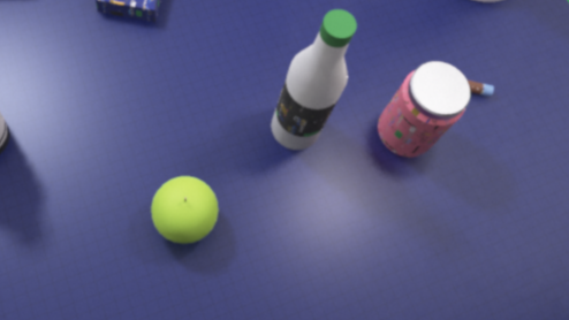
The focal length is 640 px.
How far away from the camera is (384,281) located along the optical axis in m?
0.731

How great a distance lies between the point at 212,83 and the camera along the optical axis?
30.88 inches

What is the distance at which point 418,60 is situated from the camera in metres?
0.843

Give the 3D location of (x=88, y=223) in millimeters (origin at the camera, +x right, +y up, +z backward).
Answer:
(-216, -70, -701)

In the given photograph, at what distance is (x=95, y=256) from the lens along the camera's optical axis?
69.0 cm

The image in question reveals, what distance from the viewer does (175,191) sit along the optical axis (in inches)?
26.11

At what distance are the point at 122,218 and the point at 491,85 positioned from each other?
1.598 ft

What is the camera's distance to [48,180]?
27.97 inches

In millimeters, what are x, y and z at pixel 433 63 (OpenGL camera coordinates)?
(161, 105, -700)

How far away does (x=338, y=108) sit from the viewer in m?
0.799

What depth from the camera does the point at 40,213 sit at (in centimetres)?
69.6

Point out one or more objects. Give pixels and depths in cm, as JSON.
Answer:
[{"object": "jar", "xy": [424, 108], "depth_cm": 68.0}]
